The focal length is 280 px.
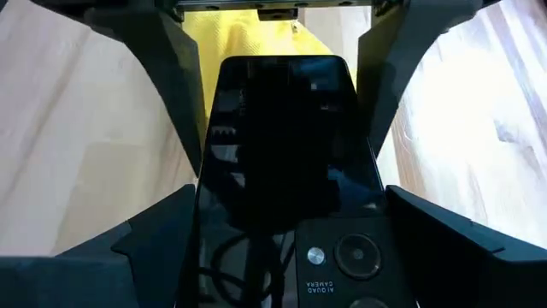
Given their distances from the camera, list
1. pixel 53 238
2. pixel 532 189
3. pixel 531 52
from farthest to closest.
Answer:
pixel 531 52 → pixel 532 189 → pixel 53 238

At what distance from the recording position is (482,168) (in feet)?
0.959

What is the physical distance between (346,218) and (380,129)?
0.047m

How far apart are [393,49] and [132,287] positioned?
0.360 feet

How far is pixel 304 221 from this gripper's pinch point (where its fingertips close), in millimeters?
18

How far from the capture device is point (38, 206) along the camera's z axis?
0.646ft

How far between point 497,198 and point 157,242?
1.094ft

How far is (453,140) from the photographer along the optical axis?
299mm

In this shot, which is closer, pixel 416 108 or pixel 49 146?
pixel 49 146

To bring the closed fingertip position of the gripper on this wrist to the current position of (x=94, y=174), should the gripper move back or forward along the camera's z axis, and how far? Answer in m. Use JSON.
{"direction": "forward", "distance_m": 0.104}

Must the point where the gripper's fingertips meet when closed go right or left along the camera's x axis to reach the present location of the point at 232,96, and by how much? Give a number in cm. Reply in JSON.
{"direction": "left", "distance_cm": 2.8}

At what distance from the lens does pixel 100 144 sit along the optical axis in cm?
22.3

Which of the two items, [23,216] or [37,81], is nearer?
[23,216]

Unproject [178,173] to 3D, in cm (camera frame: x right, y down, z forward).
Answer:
(-7.6, 1.6, 22.6)

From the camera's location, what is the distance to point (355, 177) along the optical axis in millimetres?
100

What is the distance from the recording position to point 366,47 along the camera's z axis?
4.68 inches

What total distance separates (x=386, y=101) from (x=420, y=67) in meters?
0.274

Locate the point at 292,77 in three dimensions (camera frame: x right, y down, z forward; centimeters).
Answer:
(1.0, -3.6, 13.1)

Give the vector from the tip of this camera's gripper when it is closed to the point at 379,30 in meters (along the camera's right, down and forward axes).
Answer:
(0.032, -0.068, 0.001)

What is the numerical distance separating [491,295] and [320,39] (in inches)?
11.97

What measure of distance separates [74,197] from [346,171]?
0.202m

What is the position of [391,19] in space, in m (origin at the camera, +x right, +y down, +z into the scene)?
(0.045, -0.050, 0.103)

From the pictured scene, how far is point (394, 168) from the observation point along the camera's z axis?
0.885ft

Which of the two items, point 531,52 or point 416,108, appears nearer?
point 416,108

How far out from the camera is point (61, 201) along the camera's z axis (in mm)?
201

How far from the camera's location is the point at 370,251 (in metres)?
0.082

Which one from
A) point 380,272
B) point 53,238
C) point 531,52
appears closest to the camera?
point 380,272
